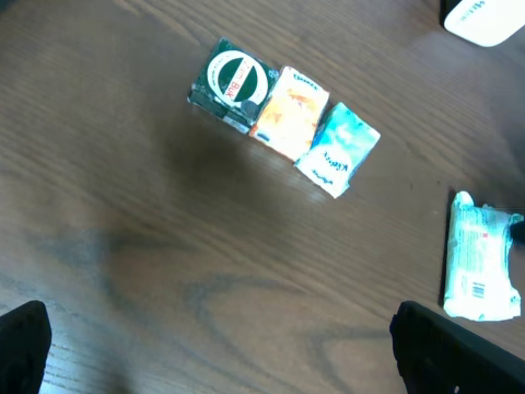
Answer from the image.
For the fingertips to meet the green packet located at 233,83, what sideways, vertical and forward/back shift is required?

0.5 inches to the right, 1.0 inches up and 9.8 inches forward from the fingertips.

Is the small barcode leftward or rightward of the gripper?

For the small barcode, it's right.

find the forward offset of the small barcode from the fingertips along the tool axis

It's 7.9 inches.

